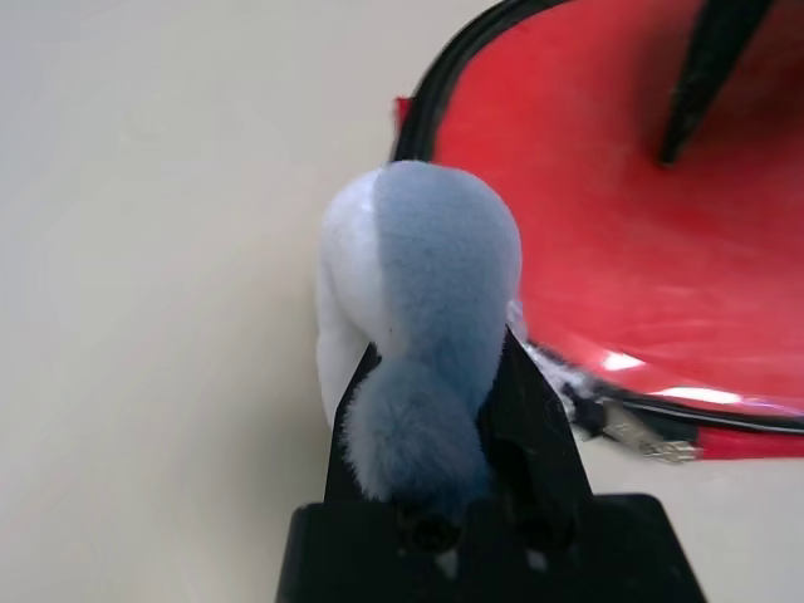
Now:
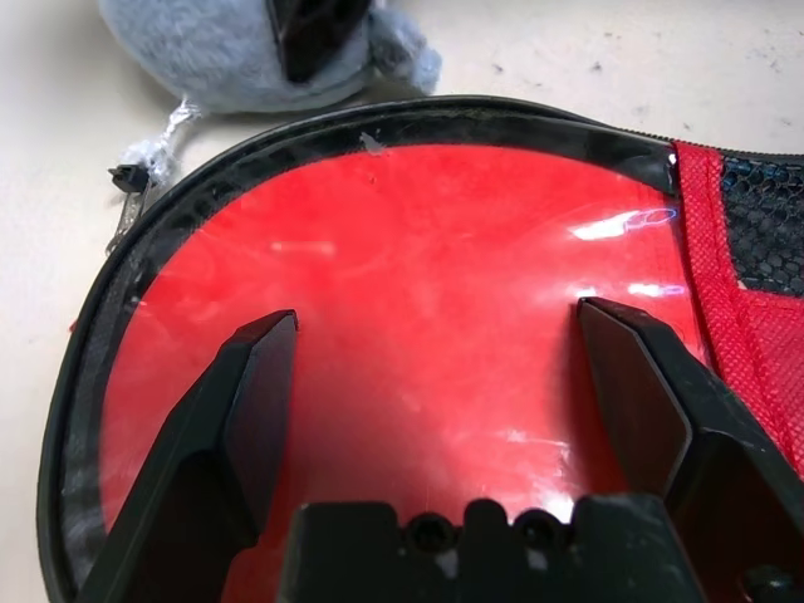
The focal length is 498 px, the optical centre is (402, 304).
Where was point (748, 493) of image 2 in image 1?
on the gripper
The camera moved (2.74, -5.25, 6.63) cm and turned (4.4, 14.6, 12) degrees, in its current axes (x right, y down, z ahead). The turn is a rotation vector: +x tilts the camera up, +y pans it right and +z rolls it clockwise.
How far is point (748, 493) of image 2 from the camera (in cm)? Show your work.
Match in image 1: it moves with the camera, so can't triangulate
Estimated depth ≈ 6.8 cm
